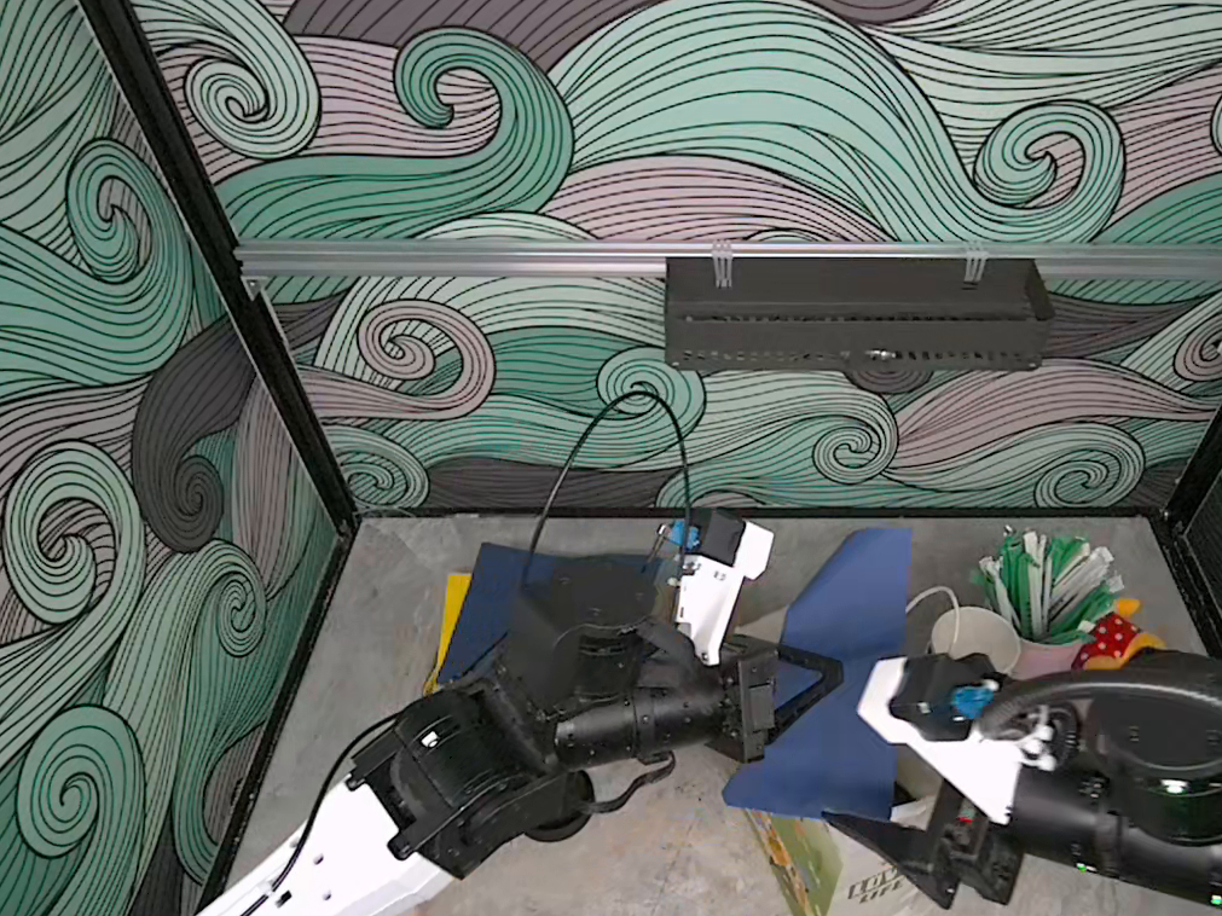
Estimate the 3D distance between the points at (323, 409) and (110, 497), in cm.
38.0
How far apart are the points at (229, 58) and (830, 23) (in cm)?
56.6
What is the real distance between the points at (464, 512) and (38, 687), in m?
0.609
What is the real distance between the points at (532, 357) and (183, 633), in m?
0.501
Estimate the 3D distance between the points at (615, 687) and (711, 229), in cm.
67.4
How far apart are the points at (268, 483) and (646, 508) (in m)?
0.486
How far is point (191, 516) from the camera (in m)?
0.933
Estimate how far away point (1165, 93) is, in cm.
85.5
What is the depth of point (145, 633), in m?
0.858
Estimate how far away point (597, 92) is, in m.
0.855
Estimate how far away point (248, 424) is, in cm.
104.2
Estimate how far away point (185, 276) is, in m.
0.923
